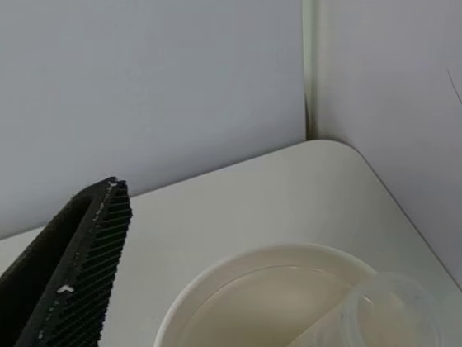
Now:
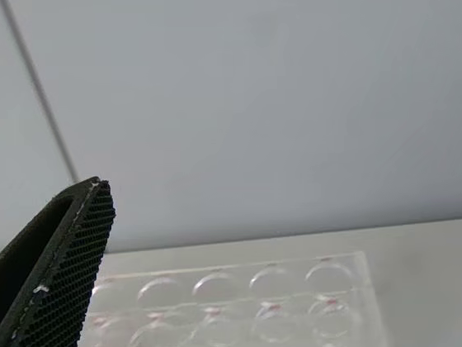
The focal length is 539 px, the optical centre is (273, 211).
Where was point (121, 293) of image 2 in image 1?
out of view
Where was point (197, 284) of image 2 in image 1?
out of view
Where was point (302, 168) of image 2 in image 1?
out of view
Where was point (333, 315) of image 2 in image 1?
out of view
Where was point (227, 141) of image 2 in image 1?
out of view
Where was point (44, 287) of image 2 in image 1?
on the gripper
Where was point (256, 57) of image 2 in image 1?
out of view
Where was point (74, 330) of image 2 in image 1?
on the gripper
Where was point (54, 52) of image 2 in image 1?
out of view
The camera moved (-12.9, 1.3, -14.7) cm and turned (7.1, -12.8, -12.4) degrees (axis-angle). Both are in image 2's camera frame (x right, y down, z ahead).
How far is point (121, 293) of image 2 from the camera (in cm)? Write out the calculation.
Same point in image 1: out of view, so can't triangulate
Depth by eye ~ 42.4 cm
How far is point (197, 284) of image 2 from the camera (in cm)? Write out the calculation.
Same point in image 1: out of view, so can't triangulate
Depth by eye ~ 41.9 cm
